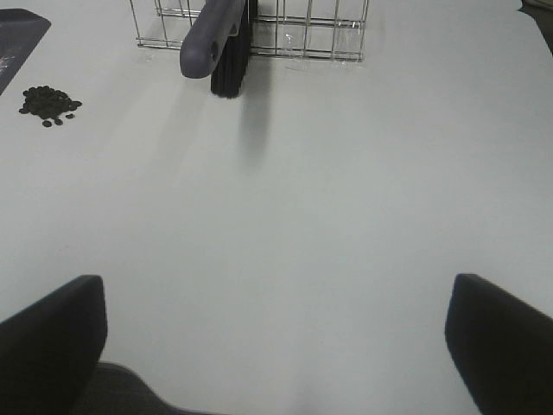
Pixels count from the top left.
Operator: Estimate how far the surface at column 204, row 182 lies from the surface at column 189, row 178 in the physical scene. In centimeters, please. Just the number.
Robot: 1.7
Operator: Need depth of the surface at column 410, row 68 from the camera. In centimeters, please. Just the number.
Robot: 56.0
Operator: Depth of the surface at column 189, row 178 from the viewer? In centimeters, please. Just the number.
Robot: 44.6
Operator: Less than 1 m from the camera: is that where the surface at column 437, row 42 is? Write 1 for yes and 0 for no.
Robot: 1
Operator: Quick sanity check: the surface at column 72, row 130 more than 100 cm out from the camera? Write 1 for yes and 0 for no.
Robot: 0
